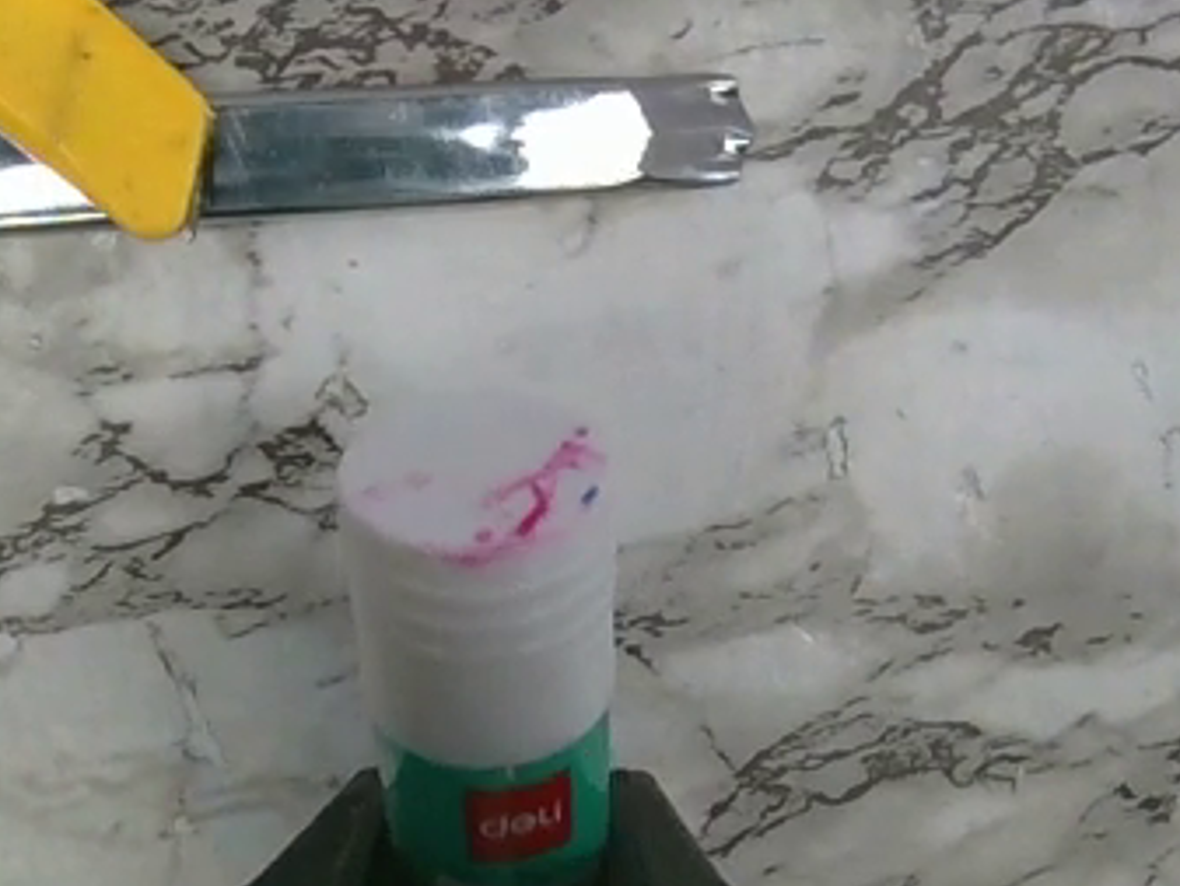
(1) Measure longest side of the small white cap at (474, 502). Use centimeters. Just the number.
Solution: 2.9
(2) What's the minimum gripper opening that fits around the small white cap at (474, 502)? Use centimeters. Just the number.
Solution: 2.0
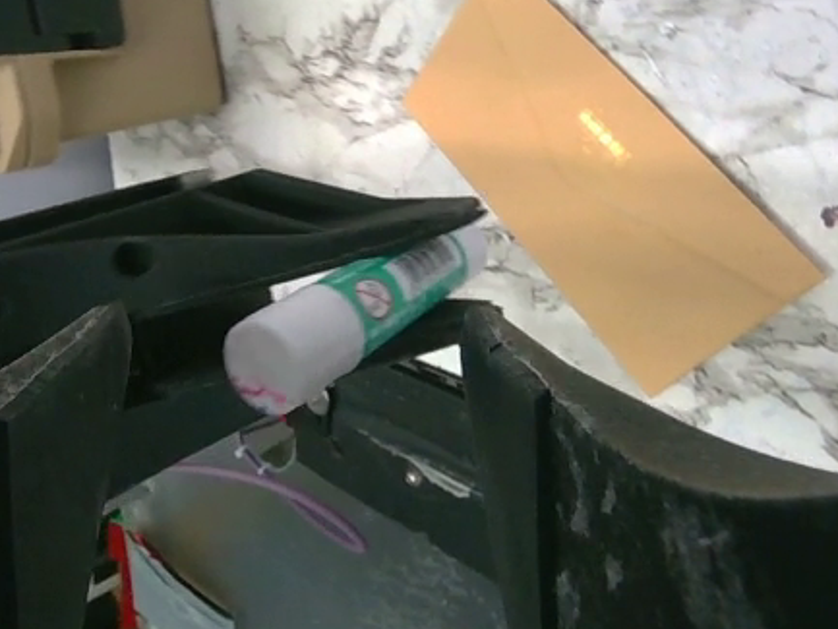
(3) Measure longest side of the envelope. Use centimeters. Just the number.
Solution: 21.8
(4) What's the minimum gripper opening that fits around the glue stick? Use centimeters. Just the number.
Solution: 1.8
